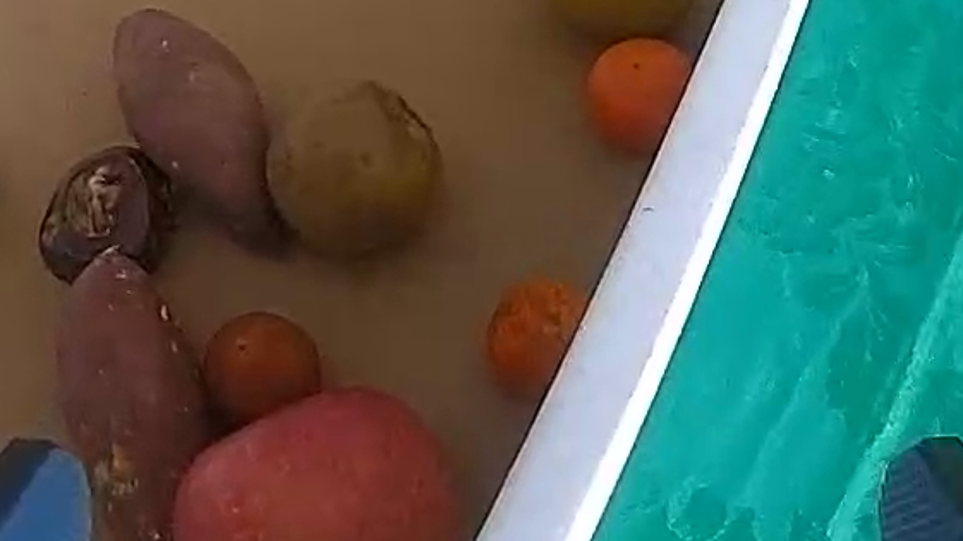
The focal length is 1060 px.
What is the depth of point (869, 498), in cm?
26.4
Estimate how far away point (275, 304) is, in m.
0.30
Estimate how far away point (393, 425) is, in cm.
23.0
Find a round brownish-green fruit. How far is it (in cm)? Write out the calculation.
Location: (356, 167)
Edge pixels: (274, 203), (439, 145)
Size in pixels = sqrt((439 - 274)**2 + (203 - 145)**2) = 175 px
True size ~ 4.7 cm
Depth = focal length * true size / size in pixels = 1060 * 4.7 / 175 = 28.5 cm
